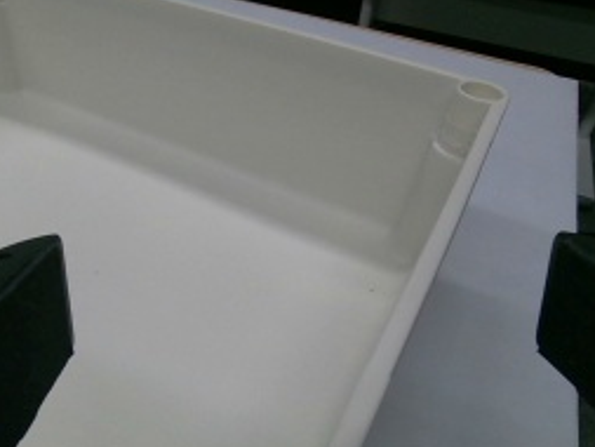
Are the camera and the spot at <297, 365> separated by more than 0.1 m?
Yes.
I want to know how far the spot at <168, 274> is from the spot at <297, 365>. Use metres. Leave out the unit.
0.067
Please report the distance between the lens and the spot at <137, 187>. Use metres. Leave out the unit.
0.256
